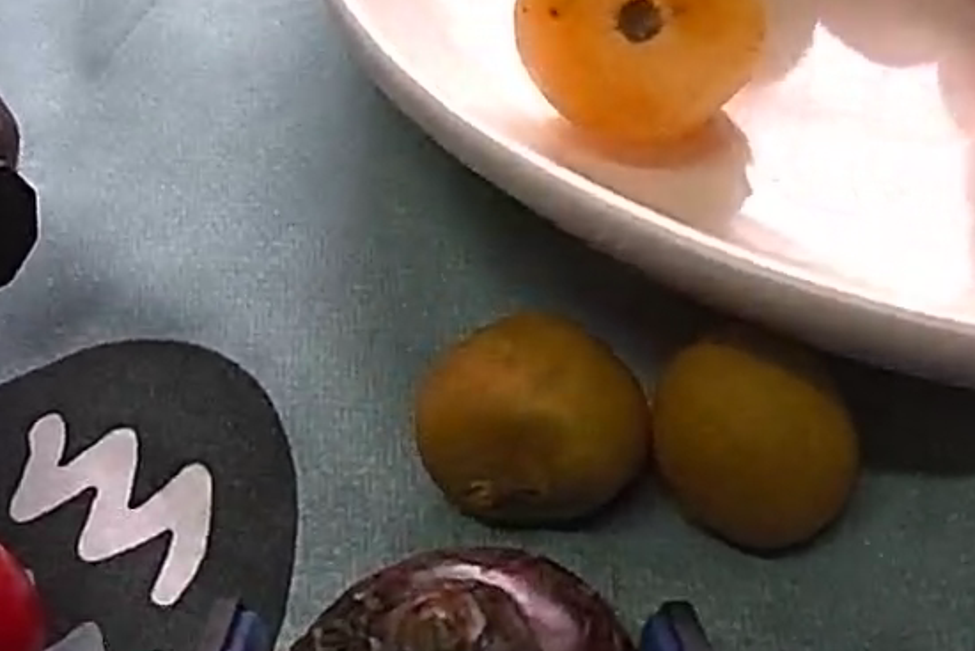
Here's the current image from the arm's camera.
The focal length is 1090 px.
Q1. To get to the yellow-green fruit seen at (525, 423) in this view, which way must the white plate seen at (871, 206) slide, left or right?
A1. left

Q2. If the robot picked up the yellow-green fruit seen at (525, 423) and carried it over to the white plate seen at (871, 206), would it move up or down in the image?
A2. up

Q3. Is the yellow-green fruit seen at (525, 423) too wide to fit in the gripper, which opens to 60 millimetres? (yes/no)
A3. no

